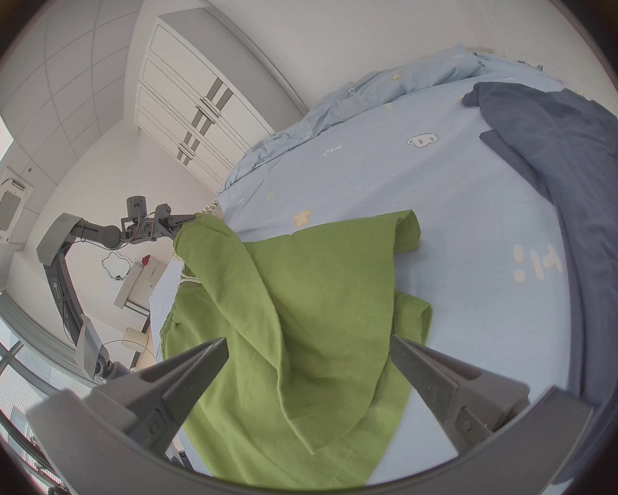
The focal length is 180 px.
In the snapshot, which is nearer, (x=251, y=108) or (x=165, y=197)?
(x=251, y=108)

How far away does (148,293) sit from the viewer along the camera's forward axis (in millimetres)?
2341

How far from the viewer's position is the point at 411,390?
8.9 centimetres

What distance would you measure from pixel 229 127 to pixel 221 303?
1647mm

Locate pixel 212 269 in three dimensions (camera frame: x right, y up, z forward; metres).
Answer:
(-0.152, -0.034, 0.255)

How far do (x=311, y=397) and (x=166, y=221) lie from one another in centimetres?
50.5

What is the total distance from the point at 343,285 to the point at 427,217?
0.115 metres

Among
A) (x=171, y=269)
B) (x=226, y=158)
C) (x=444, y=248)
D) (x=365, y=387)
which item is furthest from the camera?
(x=226, y=158)

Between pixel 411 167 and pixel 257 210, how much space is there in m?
0.375

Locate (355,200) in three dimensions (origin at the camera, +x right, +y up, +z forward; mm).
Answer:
(66, 67, 244)

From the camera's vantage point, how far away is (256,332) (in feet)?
0.563

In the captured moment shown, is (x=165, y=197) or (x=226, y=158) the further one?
(x=165, y=197)

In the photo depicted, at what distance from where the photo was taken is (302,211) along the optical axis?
313 millimetres

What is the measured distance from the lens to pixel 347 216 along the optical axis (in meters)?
0.235

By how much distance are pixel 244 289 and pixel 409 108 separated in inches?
20.27

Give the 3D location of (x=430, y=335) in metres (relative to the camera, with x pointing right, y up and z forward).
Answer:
(0.089, -0.064, 0.104)

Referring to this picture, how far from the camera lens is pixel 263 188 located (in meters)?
0.546

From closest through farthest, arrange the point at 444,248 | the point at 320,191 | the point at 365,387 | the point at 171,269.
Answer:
the point at 365,387 < the point at 444,248 < the point at 320,191 < the point at 171,269

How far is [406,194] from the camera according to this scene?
0.640 feet

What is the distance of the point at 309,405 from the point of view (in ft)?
0.366

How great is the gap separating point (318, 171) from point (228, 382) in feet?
1.342

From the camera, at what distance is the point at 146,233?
37.2 centimetres

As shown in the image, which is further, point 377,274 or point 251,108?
point 251,108
